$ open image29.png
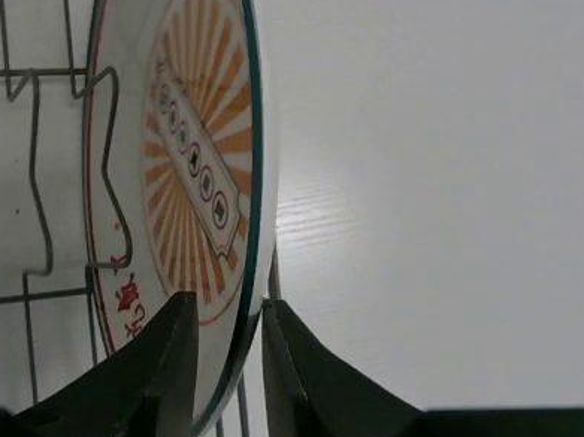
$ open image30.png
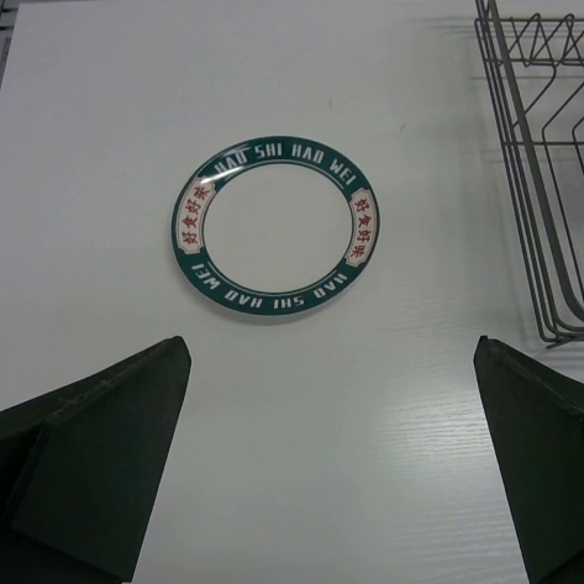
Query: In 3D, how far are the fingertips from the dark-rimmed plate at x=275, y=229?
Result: 29.9 cm
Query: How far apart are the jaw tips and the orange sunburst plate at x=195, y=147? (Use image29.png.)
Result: 4.9 cm
